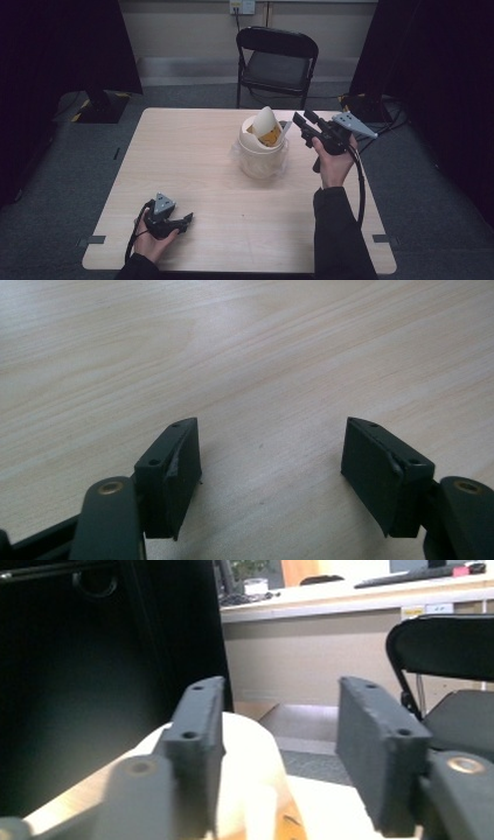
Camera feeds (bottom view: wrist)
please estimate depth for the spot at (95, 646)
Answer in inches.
around 60.0 inches
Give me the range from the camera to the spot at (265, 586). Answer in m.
around 1.964 metres
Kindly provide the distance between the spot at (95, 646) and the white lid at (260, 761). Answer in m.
around 1.486 metres
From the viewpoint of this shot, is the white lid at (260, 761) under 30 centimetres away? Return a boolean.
true
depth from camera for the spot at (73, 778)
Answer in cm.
around 148.4 centimetres
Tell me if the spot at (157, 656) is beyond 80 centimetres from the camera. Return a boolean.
true
